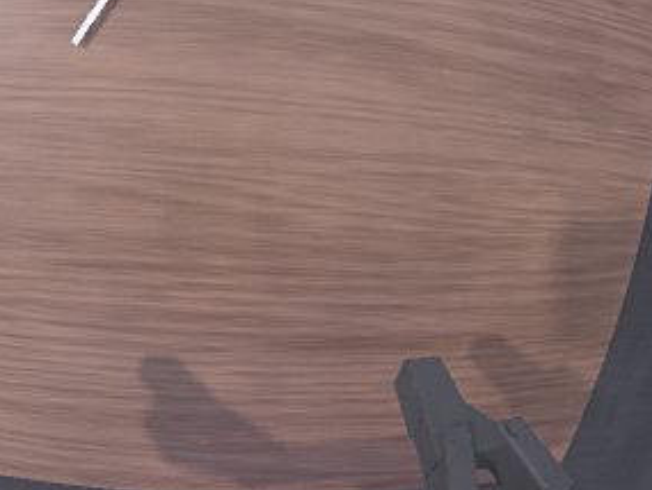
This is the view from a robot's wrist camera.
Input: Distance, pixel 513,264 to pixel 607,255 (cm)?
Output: 4.9 cm
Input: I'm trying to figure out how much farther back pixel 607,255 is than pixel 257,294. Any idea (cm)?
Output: 3.1 cm
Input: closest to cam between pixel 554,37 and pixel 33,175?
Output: Pixel 33,175
